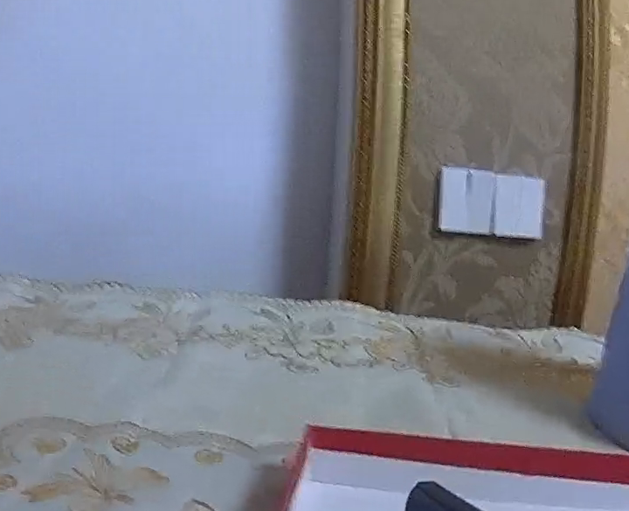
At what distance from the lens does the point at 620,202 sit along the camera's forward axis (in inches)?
40.31

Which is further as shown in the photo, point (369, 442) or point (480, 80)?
point (480, 80)

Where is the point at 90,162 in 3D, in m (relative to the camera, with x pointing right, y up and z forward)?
(-0.324, 0.141, 0.914)

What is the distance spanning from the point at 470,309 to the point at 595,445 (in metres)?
0.543

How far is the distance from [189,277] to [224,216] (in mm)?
107

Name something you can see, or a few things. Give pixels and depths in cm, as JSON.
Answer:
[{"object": "embroidered tablecloth", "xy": [54, 379], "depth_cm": 44.6}, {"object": "red box", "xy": [543, 466], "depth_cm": 33.7}]

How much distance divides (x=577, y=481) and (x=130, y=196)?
0.763 m

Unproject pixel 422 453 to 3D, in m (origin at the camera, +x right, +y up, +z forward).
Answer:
(0.062, -0.106, 0.344)

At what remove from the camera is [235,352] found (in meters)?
0.530

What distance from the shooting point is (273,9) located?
917 millimetres

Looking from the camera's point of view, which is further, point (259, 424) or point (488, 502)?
point (259, 424)

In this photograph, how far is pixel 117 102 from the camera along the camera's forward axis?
906mm

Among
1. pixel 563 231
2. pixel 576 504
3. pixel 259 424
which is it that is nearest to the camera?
pixel 576 504

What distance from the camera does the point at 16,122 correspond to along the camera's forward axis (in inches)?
34.77

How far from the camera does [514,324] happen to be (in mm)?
984

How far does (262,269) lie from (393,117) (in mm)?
305

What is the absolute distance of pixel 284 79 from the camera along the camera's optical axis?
3.088ft

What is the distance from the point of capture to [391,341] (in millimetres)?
599
